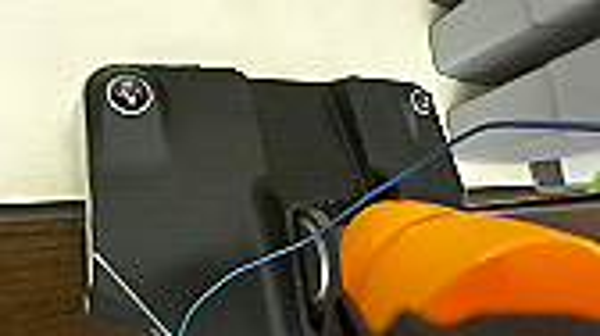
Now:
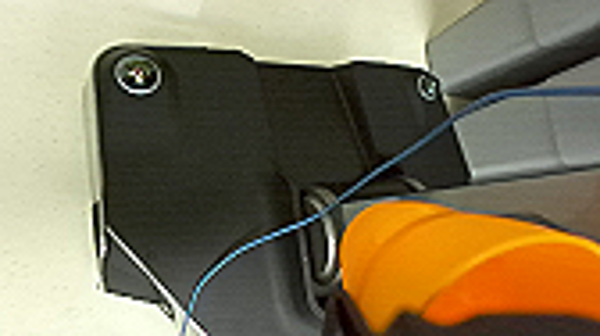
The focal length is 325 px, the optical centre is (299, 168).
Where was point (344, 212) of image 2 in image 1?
[337, 234]
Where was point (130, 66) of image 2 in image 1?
[122, 86]
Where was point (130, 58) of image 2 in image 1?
[122, 79]
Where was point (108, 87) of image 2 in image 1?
[99, 108]
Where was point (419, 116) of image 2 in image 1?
[412, 130]
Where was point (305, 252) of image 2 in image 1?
[298, 276]
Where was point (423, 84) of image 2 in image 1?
[416, 98]
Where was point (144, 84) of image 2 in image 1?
[137, 104]
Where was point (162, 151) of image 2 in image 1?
[153, 173]
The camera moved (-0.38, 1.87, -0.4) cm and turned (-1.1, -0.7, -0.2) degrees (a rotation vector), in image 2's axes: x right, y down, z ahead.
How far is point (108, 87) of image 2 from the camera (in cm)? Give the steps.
Same point in image 1: (99, 108)
Lens distortion: small
With the camera's turn undone = (99, 108) rotated by (1.1, 0.7, 0.2) degrees = (104, 101)
Disparity in y = 101 − 87 = 14 px
Pixels from centre = 101 − 168 = -67 px
Depth = (focal length × move down − pixels from centre × move ahead) / disparity = (325 × 1.87 − (-67) × (-0.4)) / 14 = (607.75 − 26.8) / 14 = 580.95 / 14 = 41.5 cm
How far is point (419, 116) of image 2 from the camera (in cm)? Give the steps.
Same point in image 1: (412, 130)
Lens distortion: small
With the camera's turn undone = (412, 130) rotated by (1.1, 0.7, 0.2) degrees = (417, 124)
Disparity in y = 124 − 116 = 8 px, too small to triangulate
Estimated depth ≈ 63.9 cm
